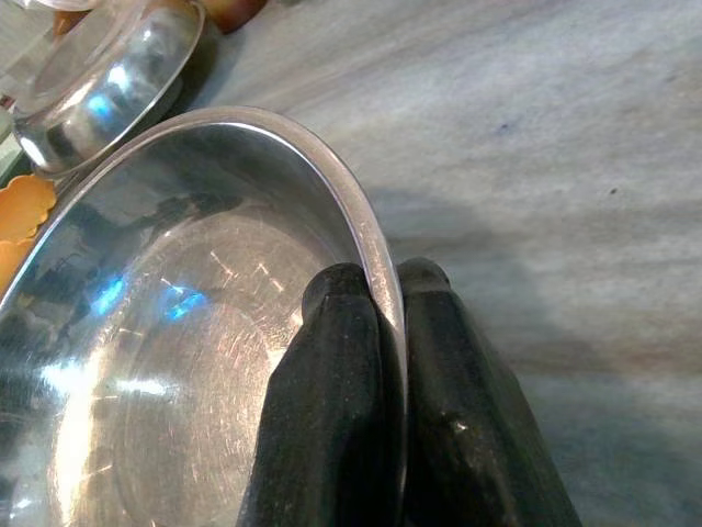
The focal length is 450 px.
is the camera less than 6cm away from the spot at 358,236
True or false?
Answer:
false
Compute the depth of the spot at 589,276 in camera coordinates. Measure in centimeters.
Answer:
roughly 9.9cm
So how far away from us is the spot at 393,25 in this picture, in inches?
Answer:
roughly 7.6in
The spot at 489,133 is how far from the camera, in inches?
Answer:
roughly 5.3in
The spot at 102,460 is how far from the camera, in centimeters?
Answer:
roughly 14.9cm
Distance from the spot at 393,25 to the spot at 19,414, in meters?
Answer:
roughly 0.207m
